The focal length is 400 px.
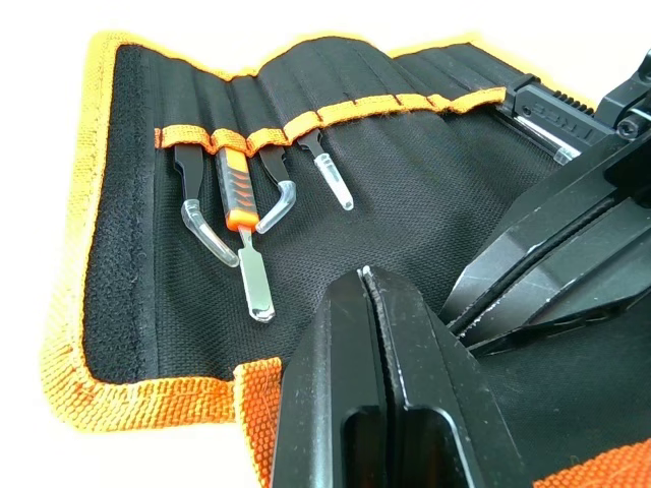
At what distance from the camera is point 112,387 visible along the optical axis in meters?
0.082

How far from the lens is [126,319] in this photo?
3.63 inches

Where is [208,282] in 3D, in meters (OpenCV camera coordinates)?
(-0.031, 0.010, 0.106)

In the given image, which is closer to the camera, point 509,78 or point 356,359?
point 356,359

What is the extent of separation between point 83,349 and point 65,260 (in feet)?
0.083

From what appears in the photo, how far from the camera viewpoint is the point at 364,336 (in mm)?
67

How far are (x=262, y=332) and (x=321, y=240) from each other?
0.105 feet

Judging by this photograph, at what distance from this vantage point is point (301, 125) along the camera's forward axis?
5.96 inches

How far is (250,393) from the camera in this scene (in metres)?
0.079

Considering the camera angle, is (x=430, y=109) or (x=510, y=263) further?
(x=430, y=109)

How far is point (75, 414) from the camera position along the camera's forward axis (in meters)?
0.079

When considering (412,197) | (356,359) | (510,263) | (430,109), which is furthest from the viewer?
(430,109)

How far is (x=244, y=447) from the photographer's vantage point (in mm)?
78

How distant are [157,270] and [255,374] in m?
0.040

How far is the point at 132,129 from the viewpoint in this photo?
137 millimetres

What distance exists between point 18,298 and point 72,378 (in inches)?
0.98

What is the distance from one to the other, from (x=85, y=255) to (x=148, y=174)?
0.035 meters

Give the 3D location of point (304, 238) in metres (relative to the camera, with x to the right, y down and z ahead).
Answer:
(-0.006, -0.001, 0.119)

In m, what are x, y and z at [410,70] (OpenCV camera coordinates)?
(0.041, -0.083, 0.193)

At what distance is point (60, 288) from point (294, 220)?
6.4 centimetres

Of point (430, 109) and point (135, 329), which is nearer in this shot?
point (135, 329)

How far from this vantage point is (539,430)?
85 mm

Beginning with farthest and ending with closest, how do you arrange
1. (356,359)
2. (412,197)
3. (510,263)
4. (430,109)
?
(430,109) → (412,197) → (510,263) → (356,359)
